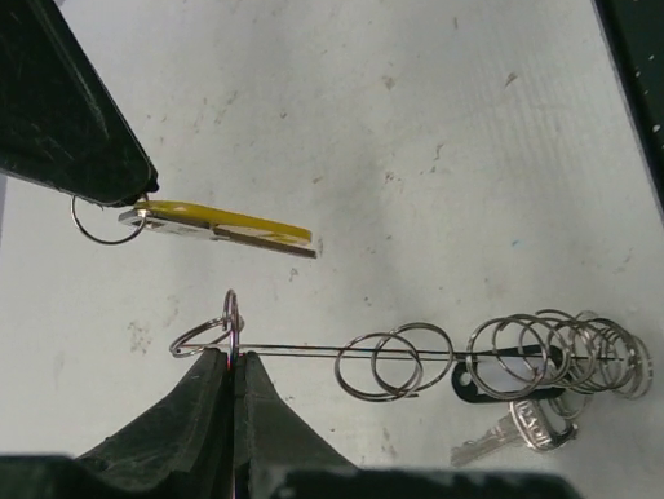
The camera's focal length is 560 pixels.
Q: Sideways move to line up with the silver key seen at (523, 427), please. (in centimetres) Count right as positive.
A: +11.2
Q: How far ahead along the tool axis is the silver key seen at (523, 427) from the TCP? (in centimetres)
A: 1.9
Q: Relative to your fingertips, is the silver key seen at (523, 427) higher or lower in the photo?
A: lower
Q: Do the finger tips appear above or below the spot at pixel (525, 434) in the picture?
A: above
